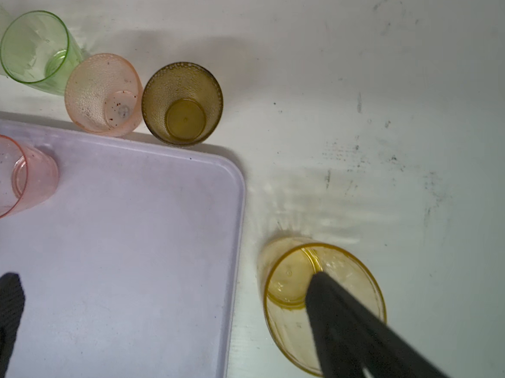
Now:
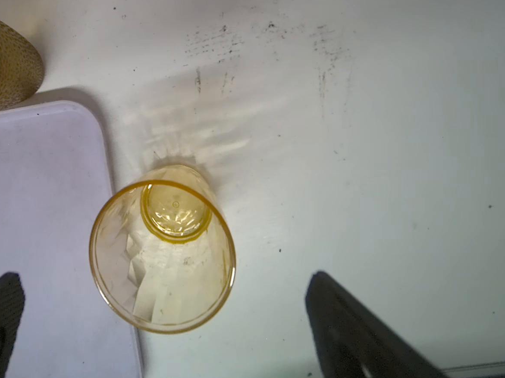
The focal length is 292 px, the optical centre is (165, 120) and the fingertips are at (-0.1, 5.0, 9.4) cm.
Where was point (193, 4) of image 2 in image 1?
[335, 122]
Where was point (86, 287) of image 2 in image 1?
[184, 320]
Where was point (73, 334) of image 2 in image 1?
[158, 364]
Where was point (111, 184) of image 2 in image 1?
[235, 236]
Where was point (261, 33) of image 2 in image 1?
[385, 161]
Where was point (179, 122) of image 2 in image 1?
[306, 205]
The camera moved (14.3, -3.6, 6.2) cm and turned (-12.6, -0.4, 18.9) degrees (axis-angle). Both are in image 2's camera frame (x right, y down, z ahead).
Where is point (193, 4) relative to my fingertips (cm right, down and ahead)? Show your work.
Match in image 1: (335, 122)
Lens distortion: small
Without the rotation = (335, 122) rotated by (12.6, 0.4, -18.9) degrees = (326, -1)
Parallax in x = 326 - 193 = 133 px
Pixels from centre = 326 - 165 = 161 px
Depth = (focal length · move right - pixels from centre · move ahead) / parallax = (292 · 14.3 - 161 · 6.2) / 133 = (4175.6 - 998.2) / 133 = 3177.4 / 133 = 23.9 cm
Right of the camera ≈ 2.3 cm
Down from the camera ≈ -9.0 cm
Offset = (right, down, depth) - fingertips = (2.3, -9.0, 23.9) - (-0.1, 5.0, 9.4) = (2.4, -14.0, 14.5) cm
Between the fingers? no
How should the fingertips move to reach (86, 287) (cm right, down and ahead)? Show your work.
Match in image 1: (184, 320)
Lens distortion: small
Without the rotation = (184, 320) rotated by (12.6, 0.4, -18.9) degrees = (231, 223)
Parallax in x = 231 - 86 = 145 px
Pixels from centre = 231 - 165 = 66 px
Depth = (focal length · move right - pixels from centre · move ahead) / parallax = (292 · 14.3 - 66 · 6.2) / 145 = (4175.6 - 409.2) / 145 = 3766.4 / 145 = 26.0 cm
Right of the camera ≈ -7.1 cm
Down from the camera ≈ 14.0 cm
Offset = (right, down, depth) - fingertips = (-7.1, 14.0, 26.0) - (-0.1, 5.0, 9.4) = (-7.0, 9.0, 16.6) cm
Between the fingers? no
